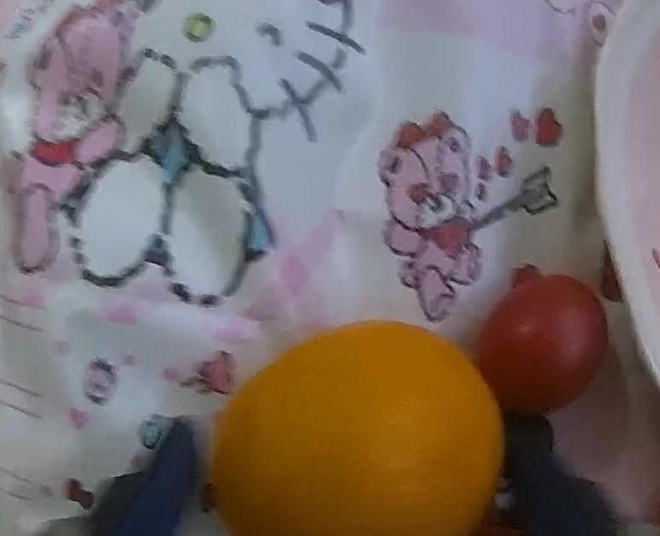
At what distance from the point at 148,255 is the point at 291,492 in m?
0.068

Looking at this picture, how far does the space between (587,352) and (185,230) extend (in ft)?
0.338

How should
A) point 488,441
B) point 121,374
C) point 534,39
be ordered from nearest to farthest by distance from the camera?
point 488,441 < point 121,374 < point 534,39

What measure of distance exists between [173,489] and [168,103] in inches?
3.57

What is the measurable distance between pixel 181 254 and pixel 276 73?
0.170ft

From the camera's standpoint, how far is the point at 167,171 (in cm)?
12.6

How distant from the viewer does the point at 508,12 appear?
14.0cm

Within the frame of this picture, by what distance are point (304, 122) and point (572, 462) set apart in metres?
0.120

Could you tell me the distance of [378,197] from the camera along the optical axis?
0.439 ft

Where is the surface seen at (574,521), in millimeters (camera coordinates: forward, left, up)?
(75, -41, -43)

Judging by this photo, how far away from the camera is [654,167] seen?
14.4 cm

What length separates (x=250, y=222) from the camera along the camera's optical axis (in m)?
0.126

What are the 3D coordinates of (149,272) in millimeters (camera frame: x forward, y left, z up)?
(123, 44, -1)

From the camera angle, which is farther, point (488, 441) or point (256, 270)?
point (256, 270)

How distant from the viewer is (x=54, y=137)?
0.423ft

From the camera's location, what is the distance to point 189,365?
12.3cm

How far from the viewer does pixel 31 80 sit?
0.133 meters

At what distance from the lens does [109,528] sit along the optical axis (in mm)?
73

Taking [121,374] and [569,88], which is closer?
[121,374]

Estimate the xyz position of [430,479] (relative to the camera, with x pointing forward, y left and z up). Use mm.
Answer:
(86, -17, -37)

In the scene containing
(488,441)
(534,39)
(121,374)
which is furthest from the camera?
(534,39)

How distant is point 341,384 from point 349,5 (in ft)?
0.341
